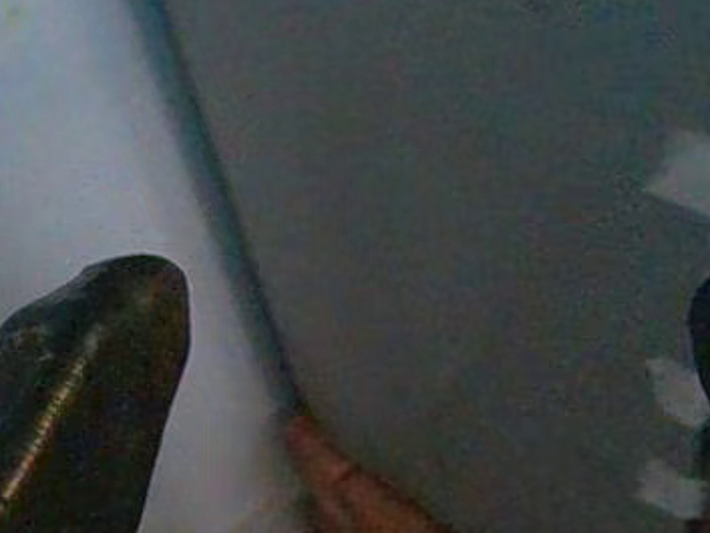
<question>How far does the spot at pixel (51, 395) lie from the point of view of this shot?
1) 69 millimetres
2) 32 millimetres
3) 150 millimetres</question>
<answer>1) 69 millimetres</answer>
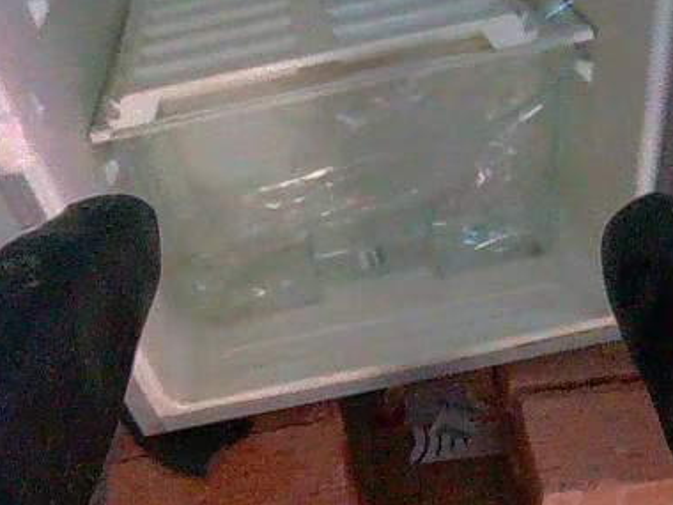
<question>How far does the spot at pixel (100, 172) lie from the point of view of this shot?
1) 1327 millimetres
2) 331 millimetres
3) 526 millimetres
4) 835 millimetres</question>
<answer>3) 526 millimetres</answer>
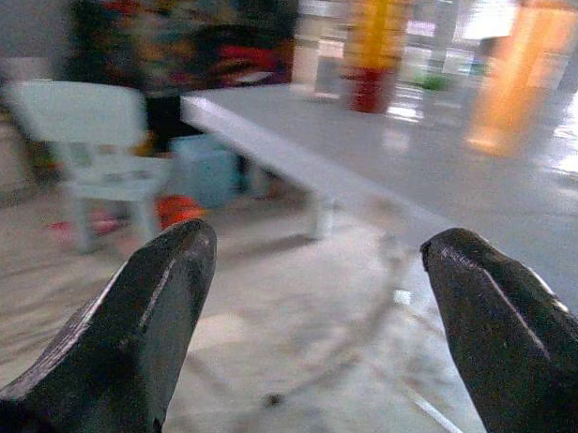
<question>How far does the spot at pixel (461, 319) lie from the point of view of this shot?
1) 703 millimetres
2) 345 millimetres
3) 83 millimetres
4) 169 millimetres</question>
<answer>3) 83 millimetres</answer>
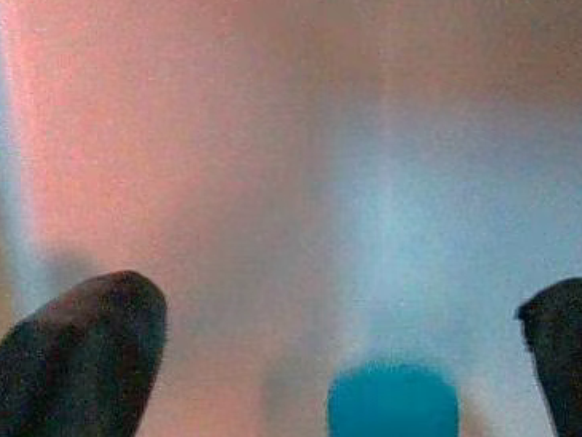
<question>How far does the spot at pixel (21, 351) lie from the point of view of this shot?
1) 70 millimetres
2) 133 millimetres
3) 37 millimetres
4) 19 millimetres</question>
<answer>1) 70 millimetres</answer>
